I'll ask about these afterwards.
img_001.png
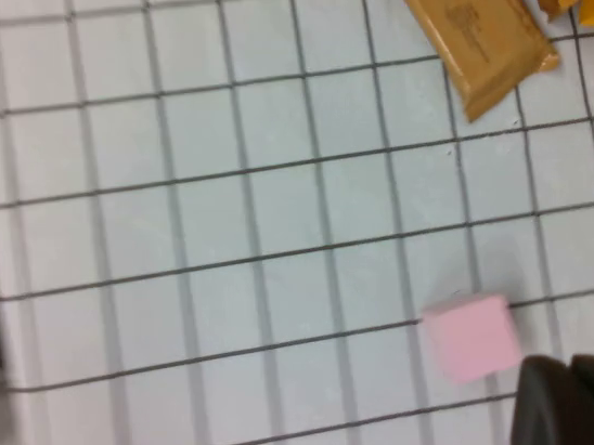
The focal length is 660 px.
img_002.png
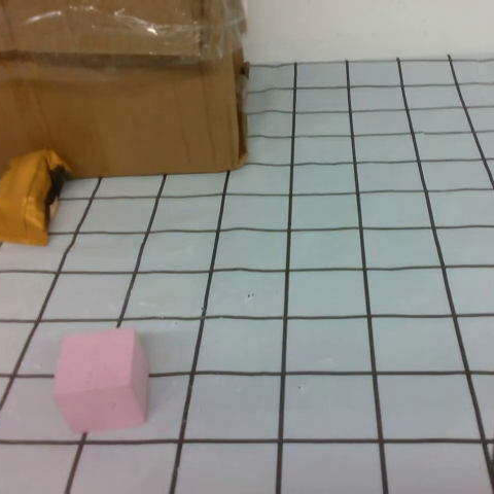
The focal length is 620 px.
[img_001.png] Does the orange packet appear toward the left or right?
Right
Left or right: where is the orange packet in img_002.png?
Left
